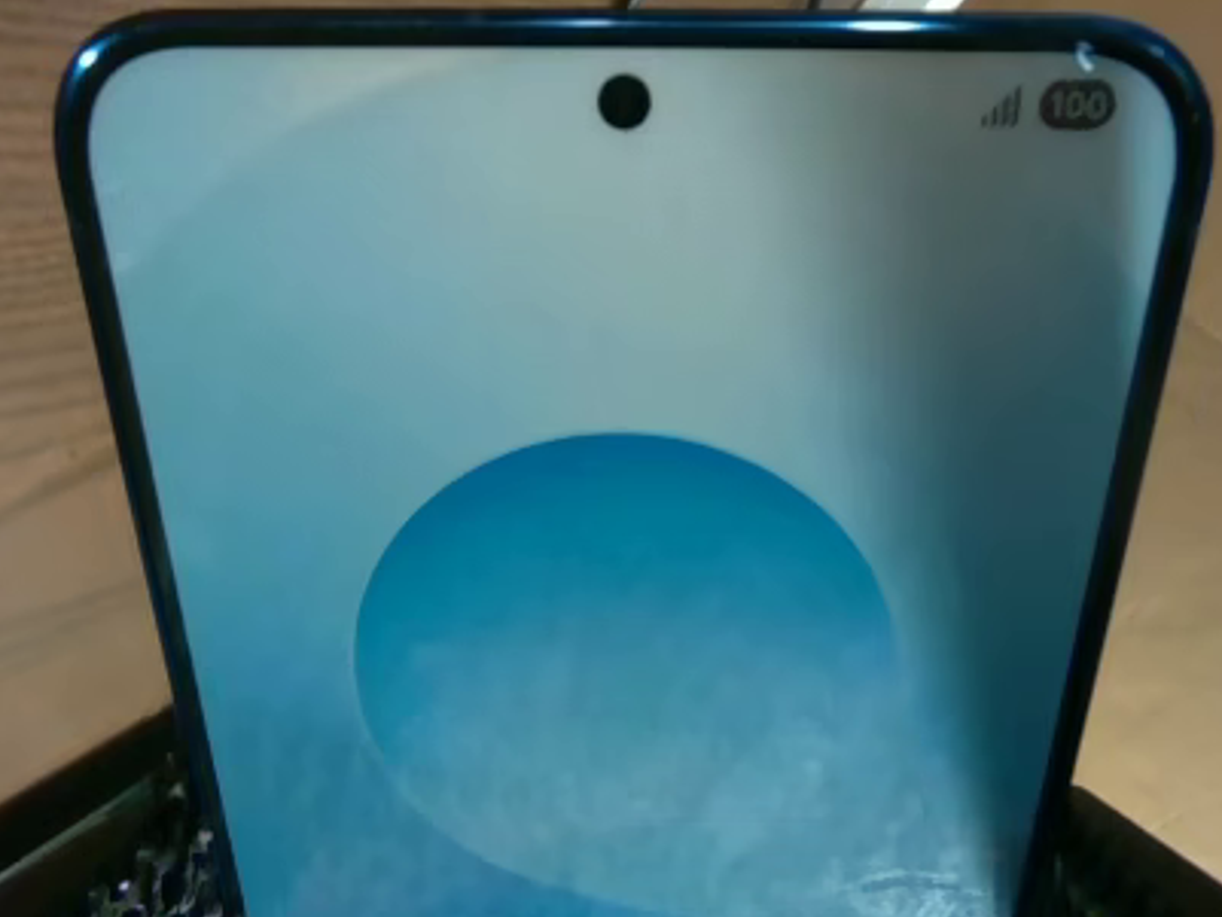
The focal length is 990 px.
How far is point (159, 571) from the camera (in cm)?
7.6
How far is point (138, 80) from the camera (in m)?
0.063
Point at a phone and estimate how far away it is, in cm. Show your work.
Pixel: (638, 321)
Edge pixels: (138, 522), (1126, 522)
Span in pixels = 1126 - 138 = 988 px
Real span ≈ 7.4 cm
Distance from the camera = focal length · real span / span in pixels = 990 · 7.4 / 988 = 7.4 cm
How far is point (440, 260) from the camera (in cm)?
6.8
